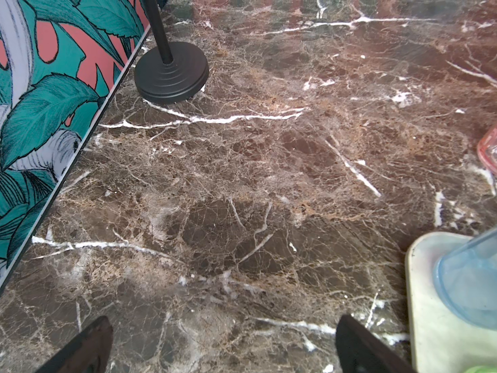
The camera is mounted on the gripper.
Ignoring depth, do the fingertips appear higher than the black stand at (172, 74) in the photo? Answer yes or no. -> no
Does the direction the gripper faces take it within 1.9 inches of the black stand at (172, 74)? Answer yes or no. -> no
